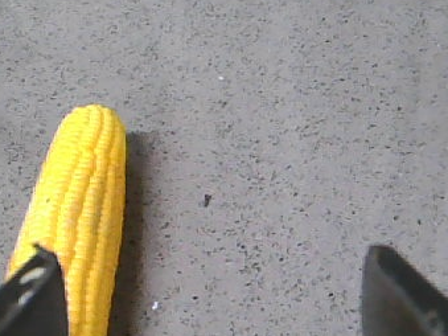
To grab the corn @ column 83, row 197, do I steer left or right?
left
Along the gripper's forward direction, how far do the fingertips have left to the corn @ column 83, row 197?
about 181 mm
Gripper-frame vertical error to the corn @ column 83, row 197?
down: 75 mm
